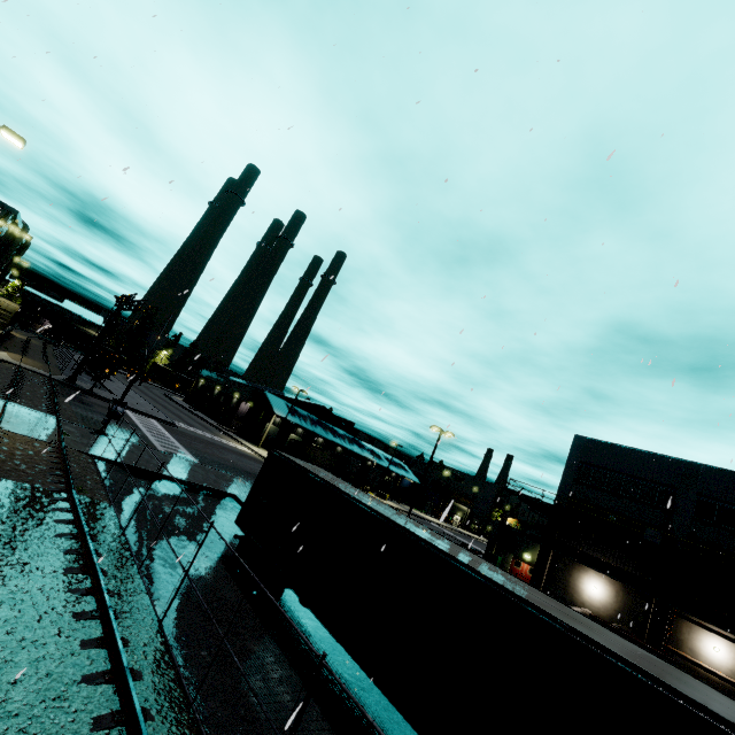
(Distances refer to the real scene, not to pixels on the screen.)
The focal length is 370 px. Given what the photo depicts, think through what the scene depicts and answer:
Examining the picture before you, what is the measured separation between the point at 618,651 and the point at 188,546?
1219 centimetres

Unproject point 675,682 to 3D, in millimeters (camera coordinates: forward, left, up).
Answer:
(5281, -4431, -4530)

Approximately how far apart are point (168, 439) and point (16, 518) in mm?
21801

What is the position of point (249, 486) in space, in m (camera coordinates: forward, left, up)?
(24.06, 7.71, -7.78)

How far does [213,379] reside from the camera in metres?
74.3

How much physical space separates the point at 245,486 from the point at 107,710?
752 inches

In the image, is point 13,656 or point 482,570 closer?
point 13,656

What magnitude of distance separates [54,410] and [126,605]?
59.1 ft

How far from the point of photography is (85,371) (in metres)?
52.2

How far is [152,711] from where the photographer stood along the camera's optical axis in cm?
537

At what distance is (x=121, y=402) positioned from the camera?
20312mm

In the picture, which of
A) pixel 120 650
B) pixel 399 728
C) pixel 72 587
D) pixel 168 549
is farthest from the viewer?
pixel 168 549

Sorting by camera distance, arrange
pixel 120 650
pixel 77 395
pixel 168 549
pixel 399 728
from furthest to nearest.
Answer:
pixel 77 395, pixel 168 549, pixel 399 728, pixel 120 650

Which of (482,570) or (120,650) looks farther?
(482,570)

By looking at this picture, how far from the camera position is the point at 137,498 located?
13672 mm

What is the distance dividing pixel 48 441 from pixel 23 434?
2.75 feet

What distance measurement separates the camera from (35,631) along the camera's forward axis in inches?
229

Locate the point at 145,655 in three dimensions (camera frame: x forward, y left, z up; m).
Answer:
(6.40, 3.87, -5.01)

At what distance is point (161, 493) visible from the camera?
1639 cm

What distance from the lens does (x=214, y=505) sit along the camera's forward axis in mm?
18203

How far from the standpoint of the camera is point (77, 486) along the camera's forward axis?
38.7ft

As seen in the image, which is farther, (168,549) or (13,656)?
(168,549)

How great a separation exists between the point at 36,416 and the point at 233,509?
1029 cm
